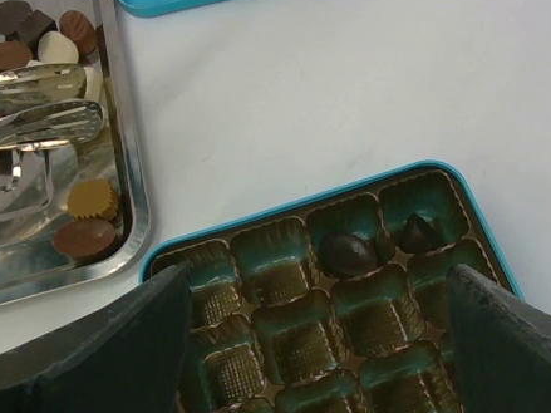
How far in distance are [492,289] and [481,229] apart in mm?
178

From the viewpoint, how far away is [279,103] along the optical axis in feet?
1.287

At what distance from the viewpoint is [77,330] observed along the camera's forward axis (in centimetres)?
10.0

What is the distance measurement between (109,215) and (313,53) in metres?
0.188

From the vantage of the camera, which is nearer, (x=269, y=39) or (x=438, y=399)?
(x=438, y=399)

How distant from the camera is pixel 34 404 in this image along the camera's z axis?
71mm

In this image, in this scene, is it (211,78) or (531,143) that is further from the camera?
(211,78)

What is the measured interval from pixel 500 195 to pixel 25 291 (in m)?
0.304

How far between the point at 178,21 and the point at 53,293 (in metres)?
0.225

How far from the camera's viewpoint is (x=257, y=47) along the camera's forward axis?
1.367 ft

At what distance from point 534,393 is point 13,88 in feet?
1.138

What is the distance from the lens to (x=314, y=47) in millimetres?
411

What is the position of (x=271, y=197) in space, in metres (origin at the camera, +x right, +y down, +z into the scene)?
(-0.001, -0.006, 0.361)

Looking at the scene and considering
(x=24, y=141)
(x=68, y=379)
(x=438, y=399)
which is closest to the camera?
(x=68, y=379)

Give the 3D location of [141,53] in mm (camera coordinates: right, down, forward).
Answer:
(-101, -116, 424)

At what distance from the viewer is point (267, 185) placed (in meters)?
0.365

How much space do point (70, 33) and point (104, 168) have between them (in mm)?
116

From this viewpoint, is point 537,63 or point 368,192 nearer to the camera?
point 368,192

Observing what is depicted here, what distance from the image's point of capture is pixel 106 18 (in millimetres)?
428

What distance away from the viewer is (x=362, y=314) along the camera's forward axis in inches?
12.13

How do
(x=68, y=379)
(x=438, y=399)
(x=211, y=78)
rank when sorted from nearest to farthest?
(x=68, y=379)
(x=438, y=399)
(x=211, y=78)

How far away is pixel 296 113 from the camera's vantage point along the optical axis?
0.387 meters

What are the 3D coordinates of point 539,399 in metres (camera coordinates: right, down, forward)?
(0.041, 0.030, 0.081)
